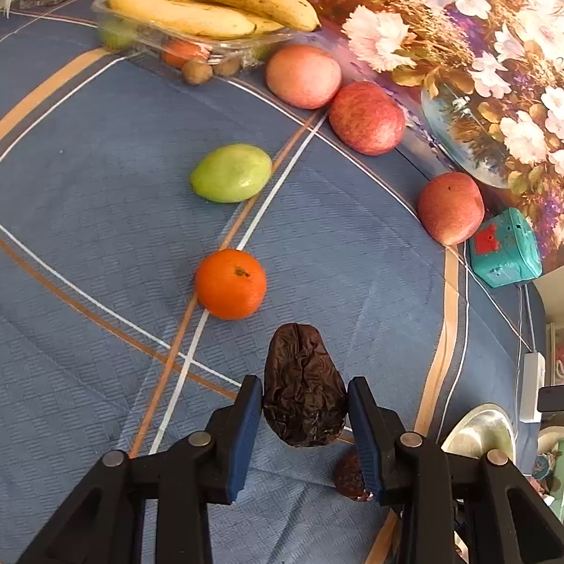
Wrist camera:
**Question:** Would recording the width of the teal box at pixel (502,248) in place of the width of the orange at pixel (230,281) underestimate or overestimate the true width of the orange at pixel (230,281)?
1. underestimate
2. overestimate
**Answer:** 2.

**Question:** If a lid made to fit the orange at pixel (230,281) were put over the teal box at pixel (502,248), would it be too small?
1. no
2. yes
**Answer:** 2.

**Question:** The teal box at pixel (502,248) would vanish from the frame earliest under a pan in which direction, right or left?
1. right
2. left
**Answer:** 2.

